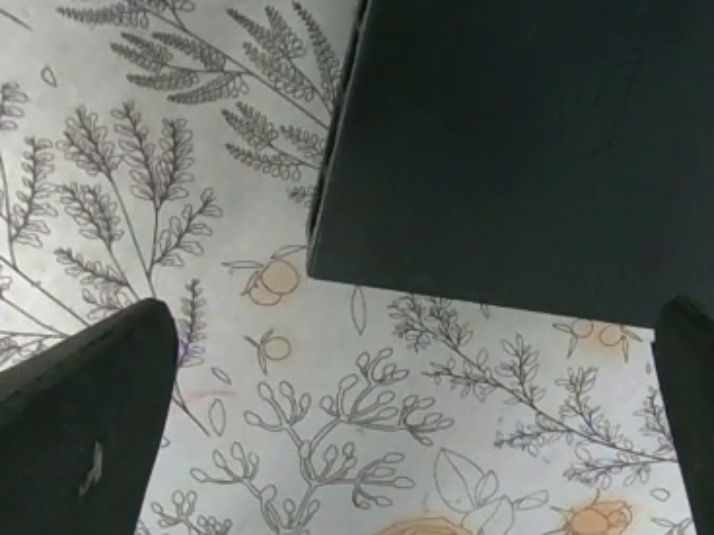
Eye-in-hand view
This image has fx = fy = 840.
Looking at this photo, what's the depth of the point at column 135, row 370? Reply in plain English.
Answer: I'd say 13.2 centimetres.
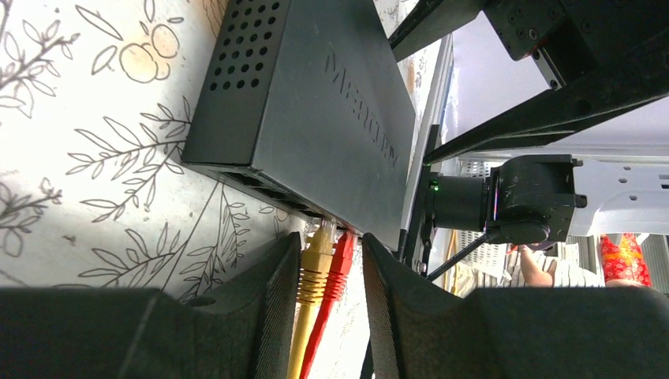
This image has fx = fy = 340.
Looking at this photo, what's the depth of the point at column 600, row 218? Reply in plain English.
Answer: I'd say 30.8 centimetres.
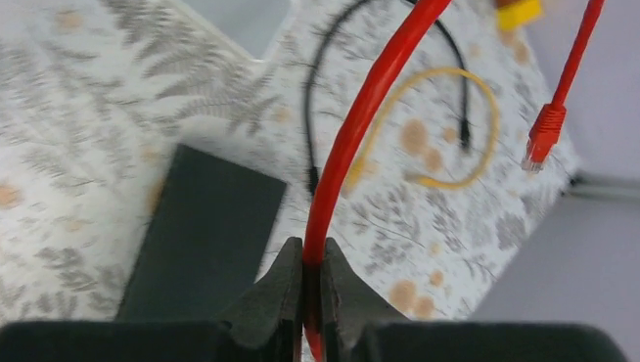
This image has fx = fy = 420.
Looking at this photo, what's the depth of the point at column 287, row 122? Reply in plain English.
Answer: I'd say 39.6 centimetres.
